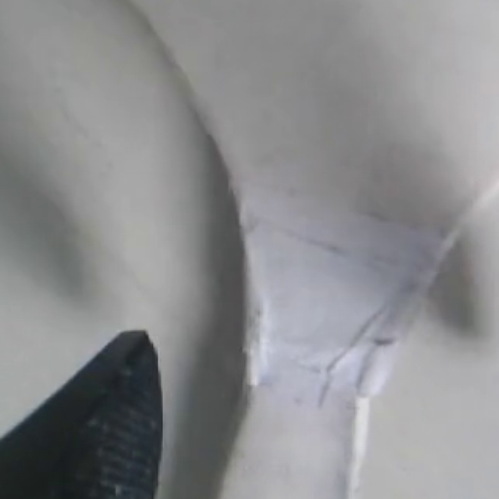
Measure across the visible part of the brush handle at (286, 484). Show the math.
Actual span ≈ 2.2 cm
Edges: (225, 475), (353, 494)
Span in the image = √((353 - 225)² + (494 - 475)²) = 129 px
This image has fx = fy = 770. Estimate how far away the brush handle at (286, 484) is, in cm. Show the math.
Depth = focal length × actual span / span in the image = 770 × 2.2 / 129 = 13.1 cm
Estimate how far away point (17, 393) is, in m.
0.14
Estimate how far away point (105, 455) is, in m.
0.09
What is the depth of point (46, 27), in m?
0.12
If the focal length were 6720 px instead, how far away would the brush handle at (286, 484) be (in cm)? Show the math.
Depth = focal length × actual span / span in the image = 6720 × 2.2 / 129 = 114.6 cm
